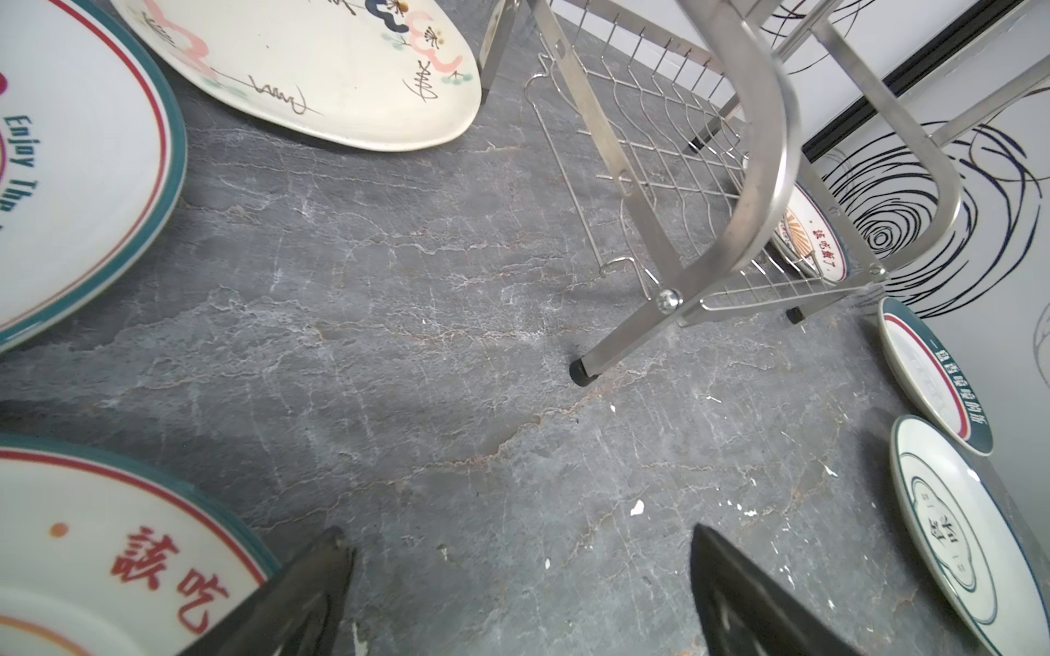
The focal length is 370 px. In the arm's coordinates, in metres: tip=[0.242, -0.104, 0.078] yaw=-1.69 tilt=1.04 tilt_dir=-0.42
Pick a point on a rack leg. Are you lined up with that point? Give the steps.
Rack leg: pixel (585, 375)
Where the gripper would land if it went straight down: (437, 549)
Gap right in the picture ~ 0.079 m
Gap up in the picture ~ 0.084 m
Picture right, in the arm's axes = (cos(yaw), sin(yaw)) = (cos(-1.69), sin(-1.69)) = (-0.119, -0.993)
Picture up, in the arm's axes = (-sin(yaw), cos(yaw)) = (0.993, -0.119)
Move = gap right * picture right + gap up * picture up = 0.079 * (-0.119, -0.993) + 0.084 * (0.993, -0.119) = (0.074, -0.088) m
Target = tip + move = (0.242, -0.104) + (0.074, -0.088) = (0.316, -0.192) m
Distance to move = sqrt(0.074**2 + (-0.088)**2) = 0.115 m
Lined up (within 0.02 m)? 0.115 >= 0.02, so no
